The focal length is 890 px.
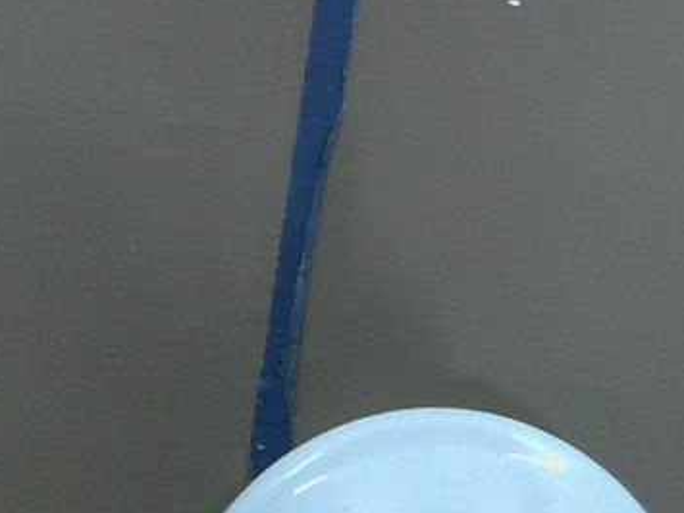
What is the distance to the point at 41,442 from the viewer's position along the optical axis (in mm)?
203

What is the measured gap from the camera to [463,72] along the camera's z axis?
0.674ft

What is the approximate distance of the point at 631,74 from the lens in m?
0.205

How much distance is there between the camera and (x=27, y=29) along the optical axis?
207mm

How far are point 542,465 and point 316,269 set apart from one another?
6.5 centimetres

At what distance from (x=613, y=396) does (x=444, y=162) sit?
65 millimetres

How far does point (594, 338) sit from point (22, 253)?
0.130m

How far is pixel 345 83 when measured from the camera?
0.206 meters

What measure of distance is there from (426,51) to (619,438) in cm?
9.9

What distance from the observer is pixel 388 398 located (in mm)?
202

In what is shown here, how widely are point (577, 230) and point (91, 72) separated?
117 mm

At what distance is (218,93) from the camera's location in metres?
0.206

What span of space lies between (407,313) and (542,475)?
1.78 inches

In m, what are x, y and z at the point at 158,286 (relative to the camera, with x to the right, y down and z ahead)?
(-0.041, 0.007, 0.204)

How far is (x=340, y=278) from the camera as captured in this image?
0.203 m

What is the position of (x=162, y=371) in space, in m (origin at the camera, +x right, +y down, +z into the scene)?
(-0.040, 0.025, 0.203)

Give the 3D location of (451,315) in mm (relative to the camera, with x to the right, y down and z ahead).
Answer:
(25, 13, 203)

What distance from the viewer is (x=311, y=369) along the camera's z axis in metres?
0.202
